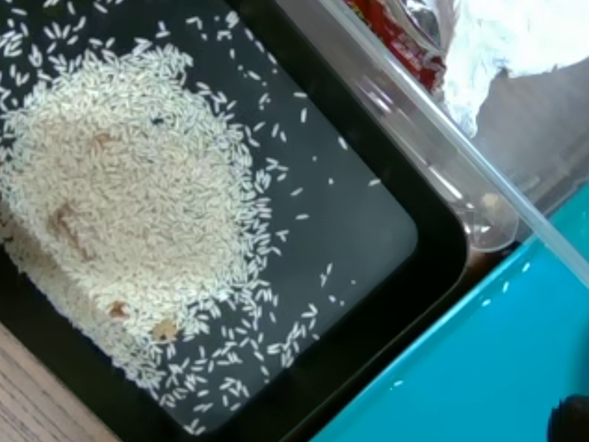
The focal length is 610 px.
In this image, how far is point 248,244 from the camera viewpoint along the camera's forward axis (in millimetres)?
314

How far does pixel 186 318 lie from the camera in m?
0.315

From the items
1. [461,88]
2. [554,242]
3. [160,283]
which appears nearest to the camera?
[554,242]

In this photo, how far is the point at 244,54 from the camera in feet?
0.985

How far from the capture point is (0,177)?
0.962 feet

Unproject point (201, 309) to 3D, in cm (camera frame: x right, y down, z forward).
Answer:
(-4.9, 4.6, 31.5)

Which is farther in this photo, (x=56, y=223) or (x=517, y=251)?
(x=517, y=251)

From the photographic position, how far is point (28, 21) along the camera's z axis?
285mm

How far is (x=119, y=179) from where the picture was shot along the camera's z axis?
0.300 metres

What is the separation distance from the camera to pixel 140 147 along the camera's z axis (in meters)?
0.300

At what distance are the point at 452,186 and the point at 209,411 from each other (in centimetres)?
17.5

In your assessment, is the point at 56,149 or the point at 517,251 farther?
the point at 517,251

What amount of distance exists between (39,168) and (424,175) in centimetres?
19.0

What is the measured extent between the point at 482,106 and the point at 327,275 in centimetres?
11.9

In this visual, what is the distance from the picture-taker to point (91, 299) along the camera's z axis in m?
0.307

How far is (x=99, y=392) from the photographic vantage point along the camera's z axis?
0.302 metres

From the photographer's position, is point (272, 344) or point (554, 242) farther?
point (272, 344)

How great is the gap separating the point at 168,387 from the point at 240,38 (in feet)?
0.607

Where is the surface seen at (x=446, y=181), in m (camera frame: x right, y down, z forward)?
(0.078, -0.021, 0.313)

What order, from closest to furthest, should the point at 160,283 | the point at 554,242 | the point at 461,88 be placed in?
1. the point at 554,242
2. the point at 461,88
3. the point at 160,283

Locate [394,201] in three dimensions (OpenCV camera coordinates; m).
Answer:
(0.053, -0.010, 0.322)

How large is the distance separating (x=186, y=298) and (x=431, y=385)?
0.468 feet

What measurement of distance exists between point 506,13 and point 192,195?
17.6cm
